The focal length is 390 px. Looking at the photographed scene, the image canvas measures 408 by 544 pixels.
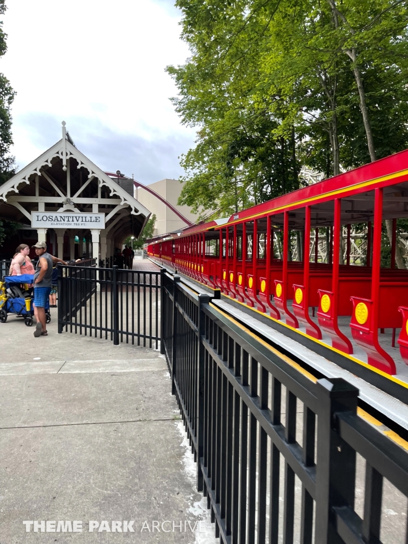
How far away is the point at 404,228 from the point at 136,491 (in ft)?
54.9

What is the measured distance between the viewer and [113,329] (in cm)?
697

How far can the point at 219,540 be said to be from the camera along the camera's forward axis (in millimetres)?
2332

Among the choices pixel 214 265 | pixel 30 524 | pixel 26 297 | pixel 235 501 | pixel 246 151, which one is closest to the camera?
pixel 235 501

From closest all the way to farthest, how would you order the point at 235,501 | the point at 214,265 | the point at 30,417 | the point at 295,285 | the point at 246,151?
1. the point at 235,501
2. the point at 30,417
3. the point at 295,285
4. the point at 214,265
5. the point at 246,151

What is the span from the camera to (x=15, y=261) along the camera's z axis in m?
9.49

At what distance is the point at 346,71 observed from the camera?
16.7 m

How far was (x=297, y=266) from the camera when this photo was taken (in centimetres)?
1004

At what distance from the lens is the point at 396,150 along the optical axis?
1450cm

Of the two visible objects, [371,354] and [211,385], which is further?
[371,354]

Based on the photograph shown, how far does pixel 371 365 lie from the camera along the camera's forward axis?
14.2 feet

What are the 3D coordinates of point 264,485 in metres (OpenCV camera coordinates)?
(0.24, 0.87, 1.58)

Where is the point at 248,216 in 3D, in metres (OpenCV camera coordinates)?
(1.08, -1.34, 9.37)

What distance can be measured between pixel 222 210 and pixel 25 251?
19.4 m

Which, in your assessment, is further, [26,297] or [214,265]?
[214,265]

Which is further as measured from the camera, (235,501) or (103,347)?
(103,347)

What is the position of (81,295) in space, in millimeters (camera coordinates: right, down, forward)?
(-2492, 479, 7887)

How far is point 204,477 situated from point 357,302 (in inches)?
106

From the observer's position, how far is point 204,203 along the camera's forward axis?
2630 cm

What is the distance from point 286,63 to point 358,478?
12.8 m

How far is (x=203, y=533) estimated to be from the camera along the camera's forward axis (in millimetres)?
2434

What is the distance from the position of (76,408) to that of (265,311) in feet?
15.4

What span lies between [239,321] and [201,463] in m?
5.72
